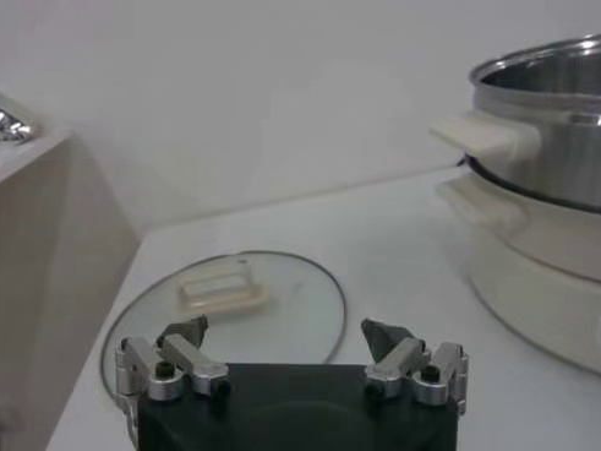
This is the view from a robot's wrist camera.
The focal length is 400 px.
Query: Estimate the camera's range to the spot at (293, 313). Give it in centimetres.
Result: 45.4 cm
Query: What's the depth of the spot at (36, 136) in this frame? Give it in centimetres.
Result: 56.6 cm
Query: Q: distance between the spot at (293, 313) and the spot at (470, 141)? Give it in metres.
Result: 0.258 m
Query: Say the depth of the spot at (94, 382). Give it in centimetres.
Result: 39.9 cm
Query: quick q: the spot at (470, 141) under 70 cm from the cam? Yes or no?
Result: yes
